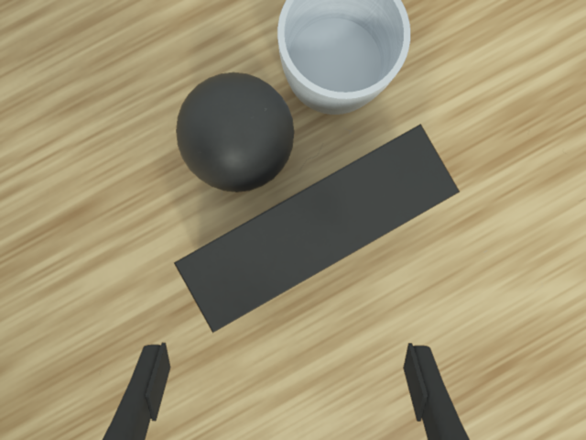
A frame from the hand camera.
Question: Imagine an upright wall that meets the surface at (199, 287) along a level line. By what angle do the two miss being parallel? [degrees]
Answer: about 90 degrees

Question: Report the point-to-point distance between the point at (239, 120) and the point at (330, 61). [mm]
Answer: about 82 millimetres

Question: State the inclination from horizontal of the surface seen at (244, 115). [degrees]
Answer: about 12 degrees

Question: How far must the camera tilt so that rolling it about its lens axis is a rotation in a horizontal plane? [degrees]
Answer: about 2 degrees

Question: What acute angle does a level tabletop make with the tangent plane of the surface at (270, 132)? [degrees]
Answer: about 39 degrees

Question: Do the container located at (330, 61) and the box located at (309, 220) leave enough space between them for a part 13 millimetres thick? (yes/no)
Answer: yes

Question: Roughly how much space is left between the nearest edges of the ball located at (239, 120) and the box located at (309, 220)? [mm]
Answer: about 13 millimetres

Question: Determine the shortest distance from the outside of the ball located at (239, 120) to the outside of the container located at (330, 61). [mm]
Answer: about 9 millimetres

